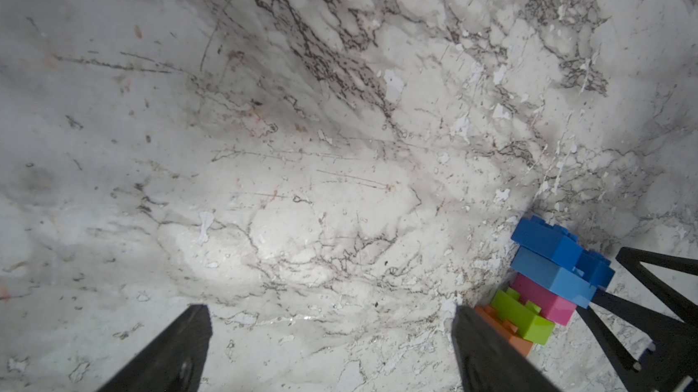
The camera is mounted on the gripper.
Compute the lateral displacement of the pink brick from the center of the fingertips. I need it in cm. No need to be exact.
17 centimeters right, approximately.
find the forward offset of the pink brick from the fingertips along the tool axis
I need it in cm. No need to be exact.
8 centimeters from the fingertips.
